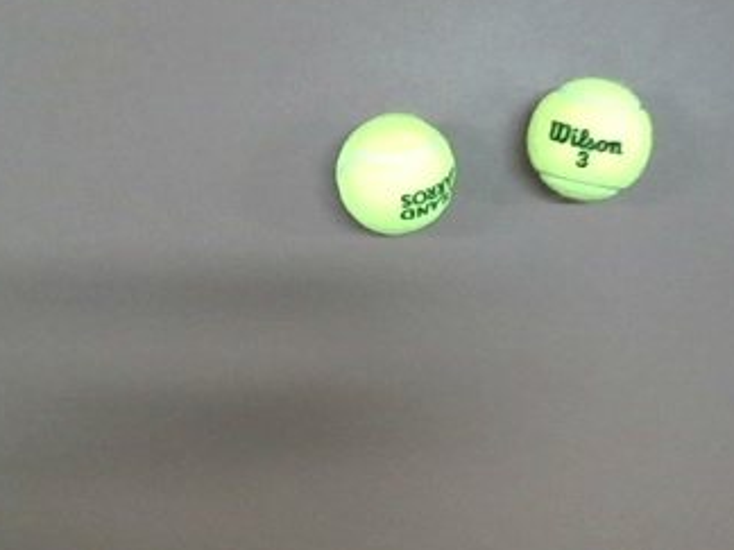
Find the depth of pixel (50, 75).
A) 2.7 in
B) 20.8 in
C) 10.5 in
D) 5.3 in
B
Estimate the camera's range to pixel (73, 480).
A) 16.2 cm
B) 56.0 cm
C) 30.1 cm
B
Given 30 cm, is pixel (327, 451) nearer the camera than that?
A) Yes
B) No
B
